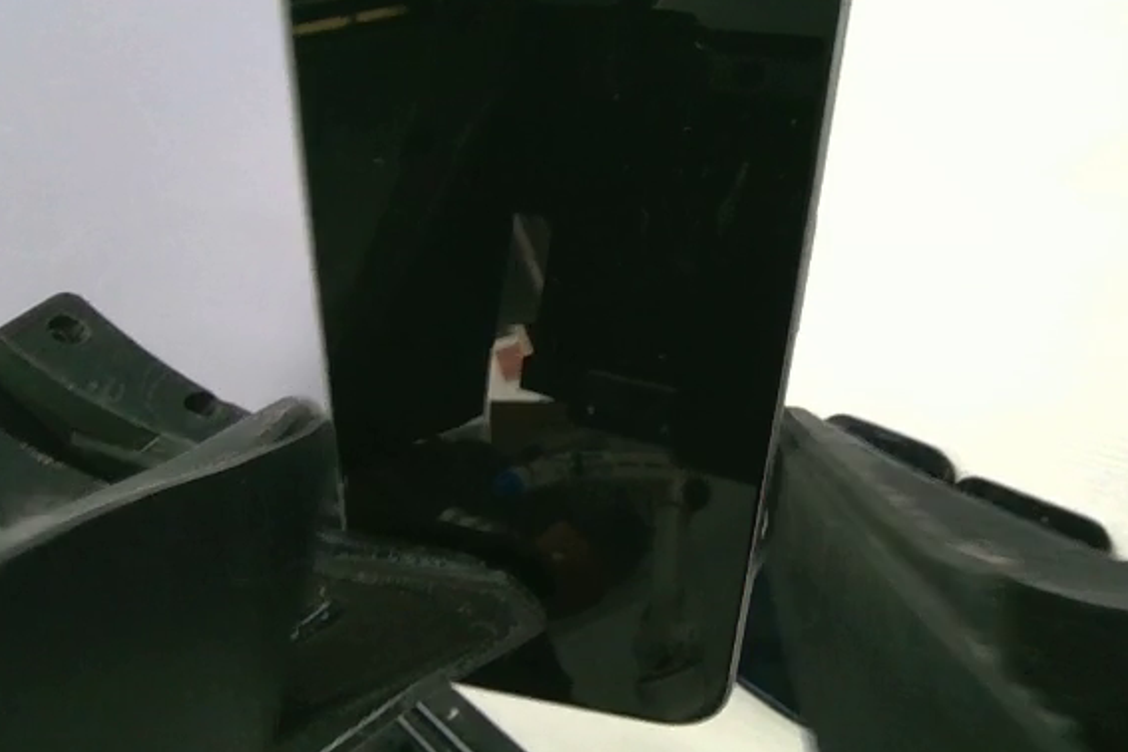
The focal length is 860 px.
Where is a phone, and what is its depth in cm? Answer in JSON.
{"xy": [565, 6], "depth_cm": 10.8}
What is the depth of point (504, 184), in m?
0.12
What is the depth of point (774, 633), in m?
0.43
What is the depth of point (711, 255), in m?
0.12
